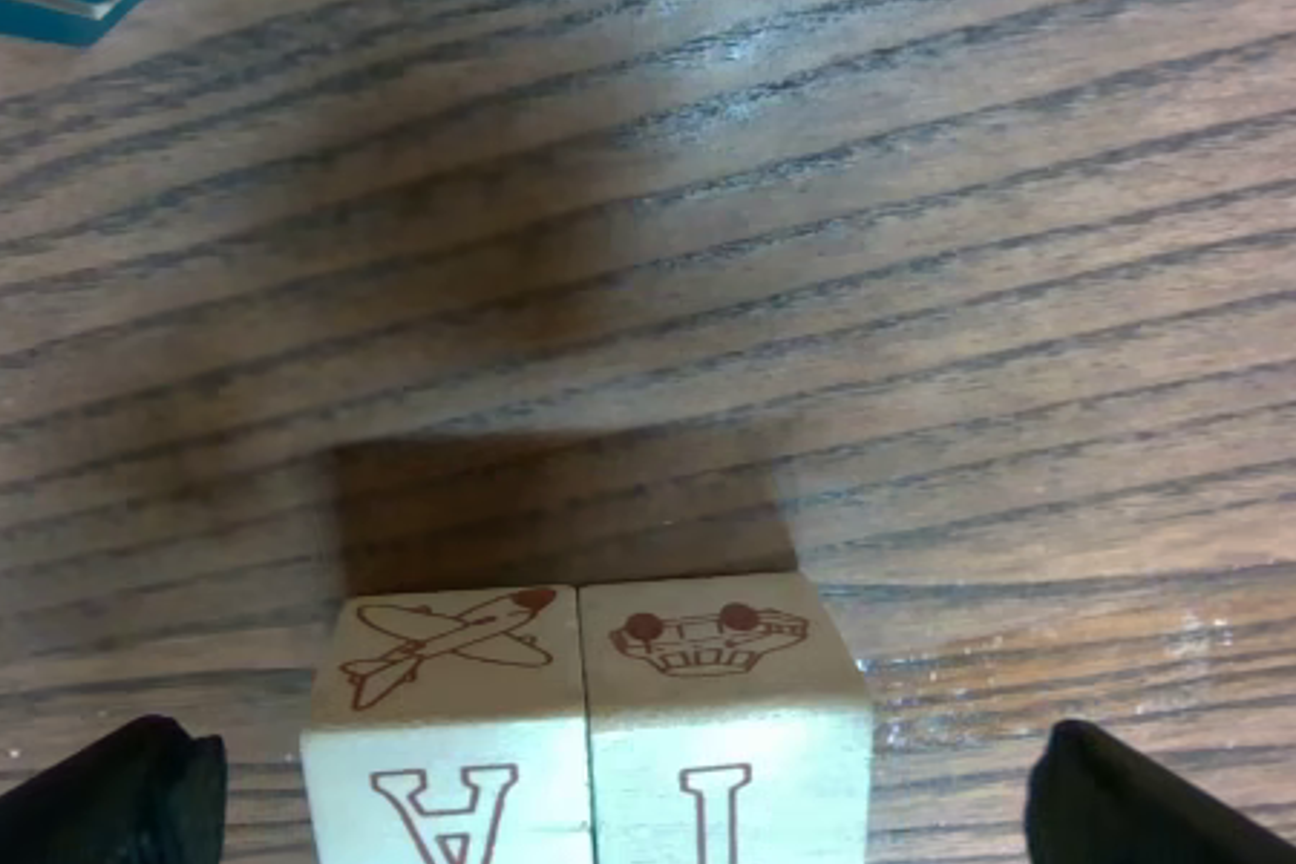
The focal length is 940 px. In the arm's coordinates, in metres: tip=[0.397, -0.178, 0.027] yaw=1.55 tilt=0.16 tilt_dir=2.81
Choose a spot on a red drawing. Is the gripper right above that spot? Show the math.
Red drawing: pixel (468, 632)
Spot straight below the gripper: (580, 753)
Gap right in the image ≈ -0.013 m
Gap up in the image ≈ 0.005 m
Image right, in the arm's axes = (cos(yaw), sin(yaw)) = (cos(1.55), sin(1.55)) = (0.021, 1.000)
Image up, in the arm's axes = (-sin(yaw), cos(yaw)) = (-1.000, 0.021)
Move = gap right × image right + gap up × image up = -0.013 × (0.021, 1.000) + 0.005 × (-1.000, 0.021) = (-0.005, -0.013) m
Target = tip + move = (0.397, -0.178) + (-0.005, -0.013) = (0.392, -0.191) m
Distance to move = √((-0.005)² + (-0.013)²) = 0.014 m
Lined up (within 0.02 m)? 0.014 < 0.02, so yes
